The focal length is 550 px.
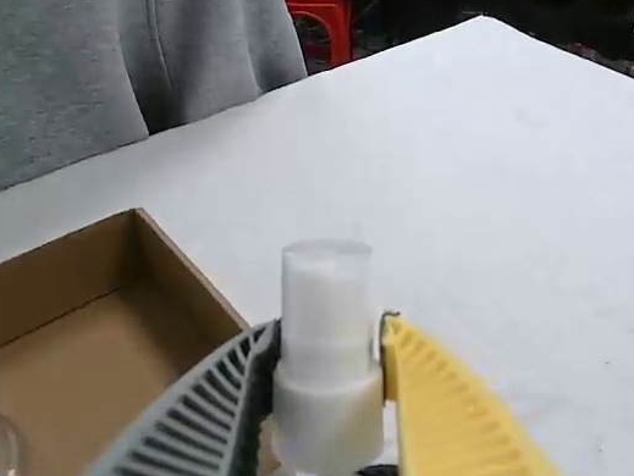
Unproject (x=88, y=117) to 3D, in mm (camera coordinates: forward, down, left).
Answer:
(420, -90, 171)

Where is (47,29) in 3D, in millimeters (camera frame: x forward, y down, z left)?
(359, -133, 173)

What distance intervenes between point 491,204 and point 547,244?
52 millimetres

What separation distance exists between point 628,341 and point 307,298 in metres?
0.283

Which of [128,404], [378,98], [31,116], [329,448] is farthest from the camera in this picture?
[378,98]

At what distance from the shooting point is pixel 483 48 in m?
0.605

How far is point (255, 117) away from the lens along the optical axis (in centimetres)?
49.8

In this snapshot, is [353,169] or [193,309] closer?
[193,309]

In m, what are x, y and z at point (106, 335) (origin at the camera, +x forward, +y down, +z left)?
(0.326, 0.056, 0.121)

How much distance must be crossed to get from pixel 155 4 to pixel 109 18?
46mm

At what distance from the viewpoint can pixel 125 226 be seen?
32.8 centimetres

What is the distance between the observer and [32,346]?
32.1 cm

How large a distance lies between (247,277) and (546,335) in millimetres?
187

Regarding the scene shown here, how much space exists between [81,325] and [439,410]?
11.40 inches

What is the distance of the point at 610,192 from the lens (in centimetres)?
42.3

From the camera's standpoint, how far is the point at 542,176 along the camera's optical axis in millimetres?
437

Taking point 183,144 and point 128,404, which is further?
point 183,144

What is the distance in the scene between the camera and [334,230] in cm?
39.1

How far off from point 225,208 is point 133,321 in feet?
0.368

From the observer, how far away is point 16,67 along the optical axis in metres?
0.363

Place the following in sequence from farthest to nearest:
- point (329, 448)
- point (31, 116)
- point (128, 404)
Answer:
point (31, 116) > point (128, 404) > point (329, 448)

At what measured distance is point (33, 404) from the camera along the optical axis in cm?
29.5

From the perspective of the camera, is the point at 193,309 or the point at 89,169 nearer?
the point at 193,309
